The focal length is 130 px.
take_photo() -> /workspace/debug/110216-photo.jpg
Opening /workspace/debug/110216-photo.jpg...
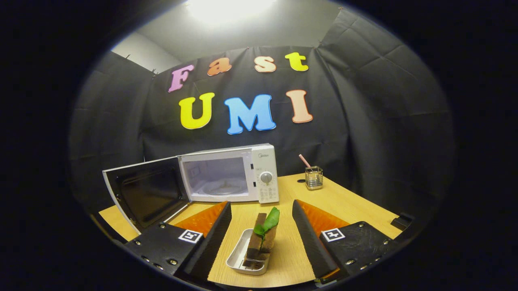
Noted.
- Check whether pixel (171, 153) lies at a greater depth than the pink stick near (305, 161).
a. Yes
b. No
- a. Yes
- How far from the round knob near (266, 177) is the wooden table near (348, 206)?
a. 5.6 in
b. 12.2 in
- b. 12.2 in
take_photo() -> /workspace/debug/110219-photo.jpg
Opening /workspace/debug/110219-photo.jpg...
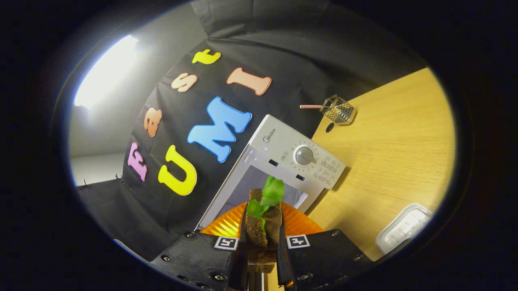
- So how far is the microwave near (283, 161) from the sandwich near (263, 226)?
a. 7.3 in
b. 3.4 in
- a. 7.3 in
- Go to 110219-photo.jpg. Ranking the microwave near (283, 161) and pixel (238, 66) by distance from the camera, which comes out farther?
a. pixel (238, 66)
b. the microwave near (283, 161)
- a. pixel (238, 66)
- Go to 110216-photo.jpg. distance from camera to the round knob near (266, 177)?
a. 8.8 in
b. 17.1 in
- b. 17.1 in
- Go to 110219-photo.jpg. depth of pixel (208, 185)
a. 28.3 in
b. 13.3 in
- a. 28.3 in
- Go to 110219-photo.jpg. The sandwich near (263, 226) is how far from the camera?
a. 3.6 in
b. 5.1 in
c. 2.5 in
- a. 3.6 in
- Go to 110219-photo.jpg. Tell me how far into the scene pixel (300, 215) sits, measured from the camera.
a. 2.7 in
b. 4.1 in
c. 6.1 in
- b. 4.1 in
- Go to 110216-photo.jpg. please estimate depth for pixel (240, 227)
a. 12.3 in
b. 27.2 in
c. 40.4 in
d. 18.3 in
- a. 12.3 in
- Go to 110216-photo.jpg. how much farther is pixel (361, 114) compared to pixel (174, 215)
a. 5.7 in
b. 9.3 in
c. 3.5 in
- b. 9.3 in
